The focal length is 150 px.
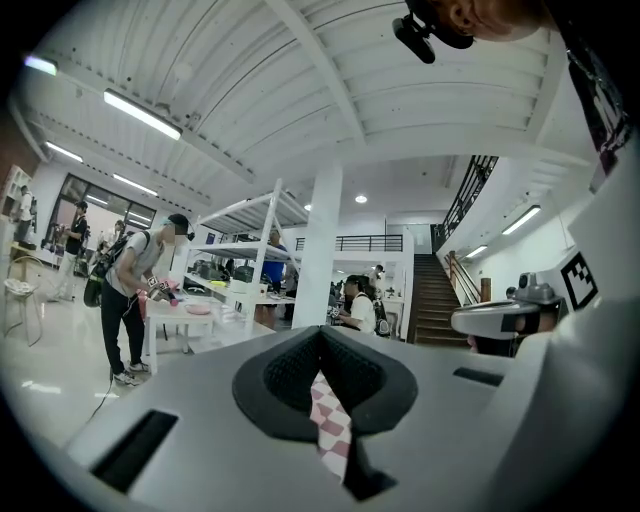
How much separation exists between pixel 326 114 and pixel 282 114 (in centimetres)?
48.9

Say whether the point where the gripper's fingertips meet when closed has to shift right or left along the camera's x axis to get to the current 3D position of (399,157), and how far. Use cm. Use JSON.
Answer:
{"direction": "right", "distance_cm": 88.6}

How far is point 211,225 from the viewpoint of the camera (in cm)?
211.1

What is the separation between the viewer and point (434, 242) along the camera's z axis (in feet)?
18.841

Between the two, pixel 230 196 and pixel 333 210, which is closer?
pixel 333 210

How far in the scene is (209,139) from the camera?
158.1cm

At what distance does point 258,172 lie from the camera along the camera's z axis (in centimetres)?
235.4

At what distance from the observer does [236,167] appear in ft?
6.872

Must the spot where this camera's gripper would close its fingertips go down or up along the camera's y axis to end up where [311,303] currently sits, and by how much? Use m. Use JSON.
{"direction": "down", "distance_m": 0.372}

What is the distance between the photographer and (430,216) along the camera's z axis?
5.916m

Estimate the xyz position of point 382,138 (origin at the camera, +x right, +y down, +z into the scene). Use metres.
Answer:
(0.718, -1.259, 1.340)

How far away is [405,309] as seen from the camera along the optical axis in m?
2.507

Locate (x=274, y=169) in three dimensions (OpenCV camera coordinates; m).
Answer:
(-0.673, -1.337, 2.177)

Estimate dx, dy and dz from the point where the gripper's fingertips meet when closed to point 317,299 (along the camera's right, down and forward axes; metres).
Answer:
(-0.003, 0.351, 1.176)

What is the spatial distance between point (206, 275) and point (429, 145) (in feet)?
9.795

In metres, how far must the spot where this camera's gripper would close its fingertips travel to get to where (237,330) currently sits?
1.612

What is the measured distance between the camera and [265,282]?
4.957 feet

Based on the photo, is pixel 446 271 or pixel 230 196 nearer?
pixel 230 196

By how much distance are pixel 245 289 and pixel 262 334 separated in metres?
0.554

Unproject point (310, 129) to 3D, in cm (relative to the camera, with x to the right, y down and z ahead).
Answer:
(-7.4, -146.4, 148.6)

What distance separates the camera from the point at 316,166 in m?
1.769

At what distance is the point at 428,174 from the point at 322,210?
5.713m

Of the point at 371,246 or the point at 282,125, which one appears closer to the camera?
the point at 282,125

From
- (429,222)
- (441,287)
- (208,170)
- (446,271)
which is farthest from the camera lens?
(429,222)

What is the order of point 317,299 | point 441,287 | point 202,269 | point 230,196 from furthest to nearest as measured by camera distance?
point 441,287, point 230,196, point 202,269, point 317,299

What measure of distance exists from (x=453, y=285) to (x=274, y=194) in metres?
5.070

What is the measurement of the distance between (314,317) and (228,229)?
1964 mm
